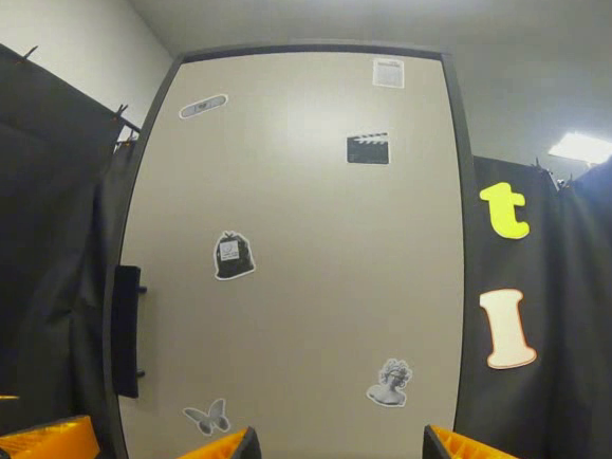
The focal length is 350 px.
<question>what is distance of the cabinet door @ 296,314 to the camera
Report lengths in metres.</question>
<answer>roughly 0.292 metres</answer>
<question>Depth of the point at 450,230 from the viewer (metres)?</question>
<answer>roughly 0.293 metres</answer>
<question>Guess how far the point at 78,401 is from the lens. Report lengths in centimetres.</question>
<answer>roughly 63.7 centimetres</answer>
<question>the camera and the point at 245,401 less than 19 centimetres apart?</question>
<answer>no</answer>
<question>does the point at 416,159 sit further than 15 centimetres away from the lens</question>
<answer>yes</answer>
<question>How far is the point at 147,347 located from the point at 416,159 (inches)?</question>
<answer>roughly 13.8 inches</answer>
